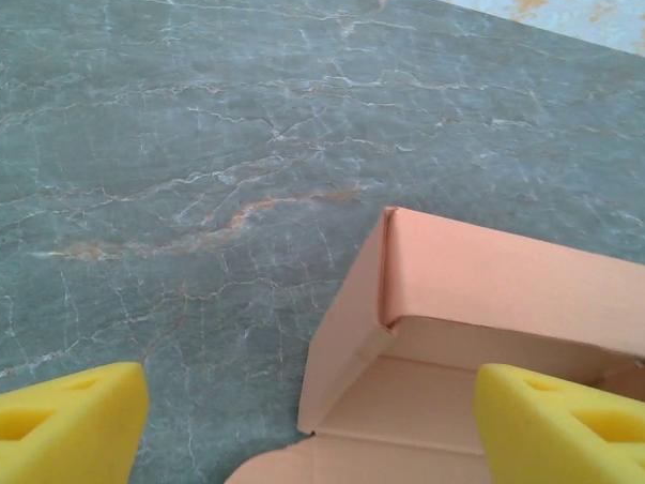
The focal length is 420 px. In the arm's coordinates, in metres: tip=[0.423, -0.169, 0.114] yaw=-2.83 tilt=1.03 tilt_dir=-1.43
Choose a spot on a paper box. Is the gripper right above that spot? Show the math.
Paper box: at (443, 297)
Going straight down, the gripper lands at: (246, 432)
Gap right in the image ≈ 0.033 m
Gap up in the image ≈ 0.021 m
Image right, in the arm's axes = (cos(yaw), sin(yaw)) = (cos(-2.83), sin(-2.83)) = (-0.952, -0.307)
Image up, in the arm's axes = (-sin(yaw), cos(yaw)) = (0.307, -0.952)
Move = gap right × image right + gap up × image up = 0.033 × (-0.952, -0.307) + 0.021 × (0.307, -0.952) = (-0.025, -0.030) m
Goal = tip + move = (0.423, -0.169) + (-0.025, -0.030) = (0.398, -0.199) m
Length of the move = √((-0.025)² + (-0.030)²) = 0.039 m
Lined up (within 0.02 m)? 0.039 ≥ 0.02, so no
